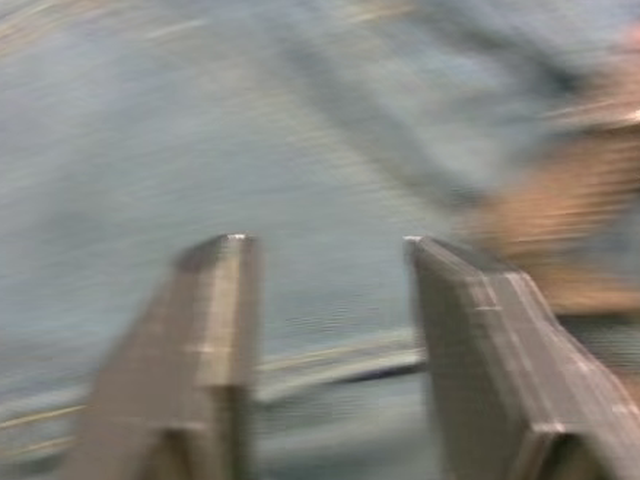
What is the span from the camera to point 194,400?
6.1 centimetres

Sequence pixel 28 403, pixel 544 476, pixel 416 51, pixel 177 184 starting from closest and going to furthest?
pixel 544 476 < pixel 28 403 < pixel 177 184 < pixel 416 51

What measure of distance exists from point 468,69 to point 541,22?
0.055 m

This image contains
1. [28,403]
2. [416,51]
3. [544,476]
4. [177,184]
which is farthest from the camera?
[416,51]

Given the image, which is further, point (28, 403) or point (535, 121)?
point (535, 121)

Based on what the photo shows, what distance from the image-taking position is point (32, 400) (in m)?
0.137

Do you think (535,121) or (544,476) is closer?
(544,476)

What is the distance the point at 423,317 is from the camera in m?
0.092

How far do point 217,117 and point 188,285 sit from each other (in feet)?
0.457

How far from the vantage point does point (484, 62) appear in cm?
24.4

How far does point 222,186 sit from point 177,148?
22 millimetres

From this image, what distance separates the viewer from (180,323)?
0.070 meters

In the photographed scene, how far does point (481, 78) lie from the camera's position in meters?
0.238

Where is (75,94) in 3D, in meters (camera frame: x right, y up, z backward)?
(-0.085, 0.051, -0.195)

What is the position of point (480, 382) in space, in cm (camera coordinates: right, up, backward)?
(1.9, -1.7, -7.1)

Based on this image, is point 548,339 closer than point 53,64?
Yes

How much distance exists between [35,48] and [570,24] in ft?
0.747

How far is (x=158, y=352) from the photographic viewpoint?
0.218 feet

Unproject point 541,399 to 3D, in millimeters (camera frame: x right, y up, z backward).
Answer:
(24, -17, -64)

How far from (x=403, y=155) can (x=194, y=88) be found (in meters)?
0.080

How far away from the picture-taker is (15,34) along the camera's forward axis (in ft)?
0.644

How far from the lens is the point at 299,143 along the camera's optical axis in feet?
0.672
